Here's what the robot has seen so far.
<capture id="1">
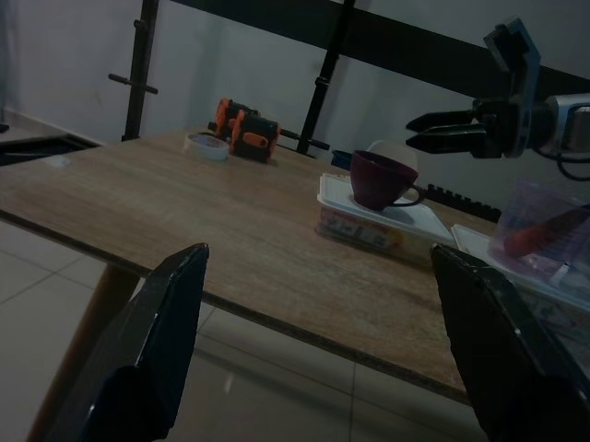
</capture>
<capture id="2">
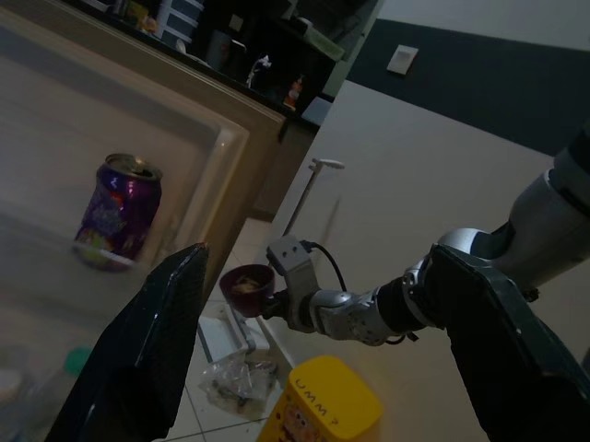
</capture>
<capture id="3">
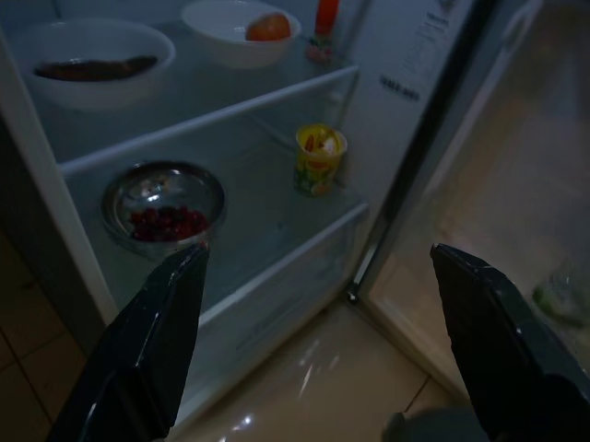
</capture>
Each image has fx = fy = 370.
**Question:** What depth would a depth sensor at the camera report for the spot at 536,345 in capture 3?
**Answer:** 2.7 inches

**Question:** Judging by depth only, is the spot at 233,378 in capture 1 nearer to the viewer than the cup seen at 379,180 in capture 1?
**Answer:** No

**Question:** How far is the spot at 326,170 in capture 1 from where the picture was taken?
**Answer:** 32.5 inches

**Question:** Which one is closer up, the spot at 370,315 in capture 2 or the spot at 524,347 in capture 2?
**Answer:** The spot at 524,347 in capture 2

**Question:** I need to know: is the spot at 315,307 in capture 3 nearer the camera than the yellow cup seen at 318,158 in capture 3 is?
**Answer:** No

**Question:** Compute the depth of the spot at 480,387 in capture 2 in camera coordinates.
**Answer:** 3.1 inches

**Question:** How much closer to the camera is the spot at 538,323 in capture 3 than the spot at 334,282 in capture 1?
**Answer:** 13.0 inches

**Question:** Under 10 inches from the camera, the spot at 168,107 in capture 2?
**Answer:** No

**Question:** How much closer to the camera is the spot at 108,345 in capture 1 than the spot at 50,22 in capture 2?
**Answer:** 9.8 inches

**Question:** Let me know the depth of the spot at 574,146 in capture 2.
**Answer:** 10.1 inches

